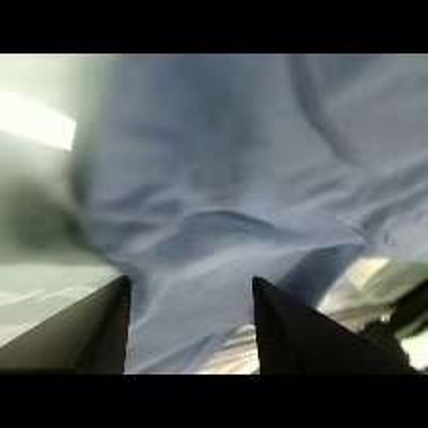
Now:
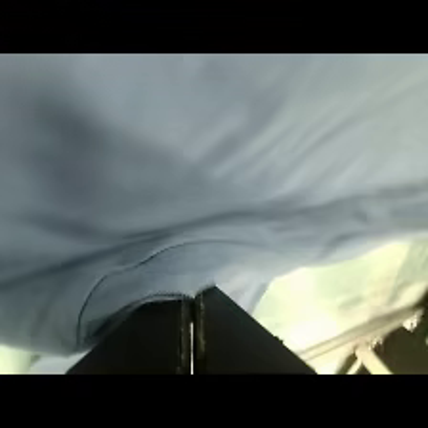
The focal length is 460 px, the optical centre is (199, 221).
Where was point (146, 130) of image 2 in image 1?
out of view
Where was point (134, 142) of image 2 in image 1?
out of view
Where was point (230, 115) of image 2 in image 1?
out of view
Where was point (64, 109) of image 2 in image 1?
out of view
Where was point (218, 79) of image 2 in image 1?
out of view
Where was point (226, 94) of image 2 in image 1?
out of view
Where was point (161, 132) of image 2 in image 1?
out of view
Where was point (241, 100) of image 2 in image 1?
out of view
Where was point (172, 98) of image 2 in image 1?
out of view
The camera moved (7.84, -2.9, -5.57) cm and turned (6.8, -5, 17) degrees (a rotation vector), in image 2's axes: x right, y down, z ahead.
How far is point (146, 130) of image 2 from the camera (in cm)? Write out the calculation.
Same point in image 1: out of view, so can't triangulate
Depth by eye: about 18.5 cm
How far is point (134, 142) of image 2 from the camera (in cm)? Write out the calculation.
Same point in image 1: out of view, so can't triangulate
Depth by eye: about 18.5 cm
